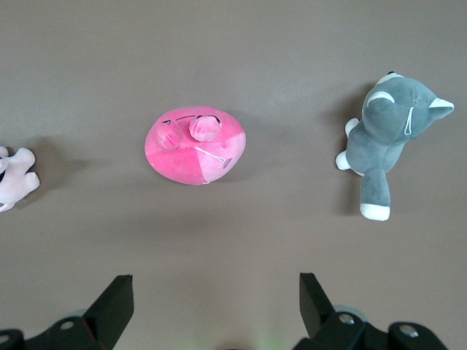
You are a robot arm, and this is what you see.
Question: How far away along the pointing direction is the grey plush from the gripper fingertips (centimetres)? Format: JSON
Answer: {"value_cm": 30.9}

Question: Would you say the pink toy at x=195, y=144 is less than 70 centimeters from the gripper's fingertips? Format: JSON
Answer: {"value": true}

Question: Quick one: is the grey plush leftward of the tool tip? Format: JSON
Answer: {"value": false}

